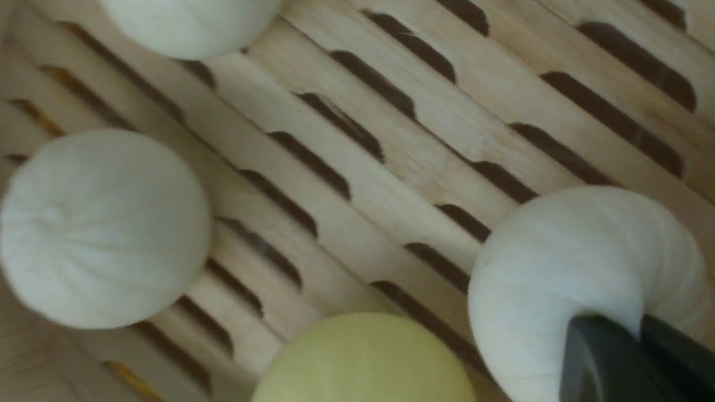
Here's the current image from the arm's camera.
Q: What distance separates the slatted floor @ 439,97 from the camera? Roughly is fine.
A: The depth is 16 cm.
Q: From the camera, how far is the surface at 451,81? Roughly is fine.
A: It's roughly 16 cm from the lens.
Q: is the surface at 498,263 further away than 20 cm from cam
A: No.
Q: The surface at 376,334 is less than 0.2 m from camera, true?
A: Yes.
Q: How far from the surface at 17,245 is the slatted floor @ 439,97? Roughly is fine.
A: Roughly 11 cm.
